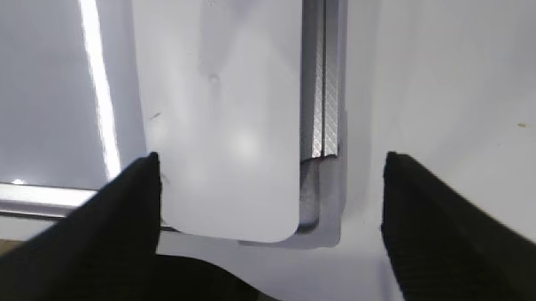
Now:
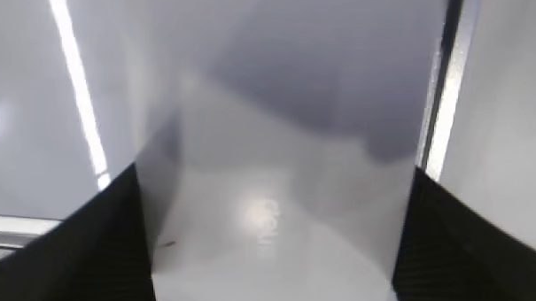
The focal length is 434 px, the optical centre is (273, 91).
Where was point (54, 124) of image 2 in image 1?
[39, 89]
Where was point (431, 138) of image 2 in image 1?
[345, 95]
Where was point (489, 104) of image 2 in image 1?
[389, 64]
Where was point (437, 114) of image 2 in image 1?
[347, 74]
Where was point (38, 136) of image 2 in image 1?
[26, 101]
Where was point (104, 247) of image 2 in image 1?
on the gripper
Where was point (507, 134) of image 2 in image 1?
[410, 92]
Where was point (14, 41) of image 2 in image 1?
[12, 16]
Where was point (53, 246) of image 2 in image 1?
on the gripper
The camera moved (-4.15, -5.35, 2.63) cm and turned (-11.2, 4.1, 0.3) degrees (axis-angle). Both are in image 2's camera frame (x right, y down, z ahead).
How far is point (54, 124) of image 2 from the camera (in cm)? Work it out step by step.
Match in image 1: (39, 89)
Lens distortion: small
Corrected for the turn = (39, 89) rotated by (11.2, -4.1, -0.3) degrees = (-8, 2)
Disparity in y = 2 − 124 = -122 px
Pixels from centre = 2 − 91 = -89 px
Depth = (focal length × move down − pixels from centre × move ahead) / disparity = (434 × (-5.35) − (-89) × 2.63) / (-122) = (-2321.9 − (-234.07)) / (-122) = -2087.83 / (-122) = 17.1 cm
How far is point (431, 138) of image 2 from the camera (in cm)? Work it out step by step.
Match in image 1: (345, 95)
Lens distortion: small
Corrected for the turn = (345, 95) rotated by (11.2, -4.1, -0.3) degrees = (314, 9)
Disparity in y = 9 − 138 = -129 px
Pixels from centre = 9 − 91 = -82 px
Depth = (focal length × move down − pixels from centre × move ahead) / disparity = (434 × (-5.35) − (-82) × 2.63) / (-129) = (-2321.9 − (-215.66)) / (-129) = -2106.24 / (-129) = 16.3 cm
